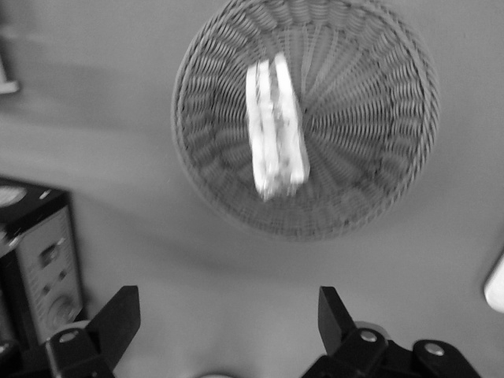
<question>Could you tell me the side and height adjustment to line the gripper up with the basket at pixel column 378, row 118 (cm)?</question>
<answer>16.1 cm to the right and 10.6 cm up</answer>
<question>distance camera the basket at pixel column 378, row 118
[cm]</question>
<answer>36.2 cm</answer>
